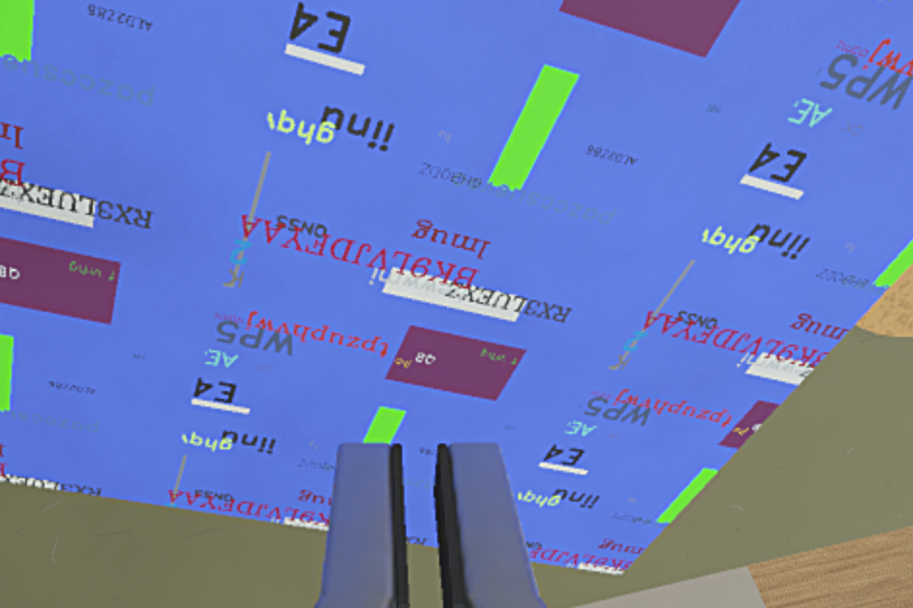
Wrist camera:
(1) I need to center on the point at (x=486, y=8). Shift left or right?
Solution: right
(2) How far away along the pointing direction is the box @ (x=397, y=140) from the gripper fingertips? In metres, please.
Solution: 0.066 metres
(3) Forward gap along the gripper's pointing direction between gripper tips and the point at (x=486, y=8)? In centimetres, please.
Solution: 6.6 centimetres
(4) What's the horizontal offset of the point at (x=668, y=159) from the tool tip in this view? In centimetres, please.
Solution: right: 6.1 centimetres
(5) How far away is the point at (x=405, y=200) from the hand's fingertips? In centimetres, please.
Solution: 6.8 centimetres
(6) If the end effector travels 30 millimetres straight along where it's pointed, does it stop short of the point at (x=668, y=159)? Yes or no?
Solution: yes
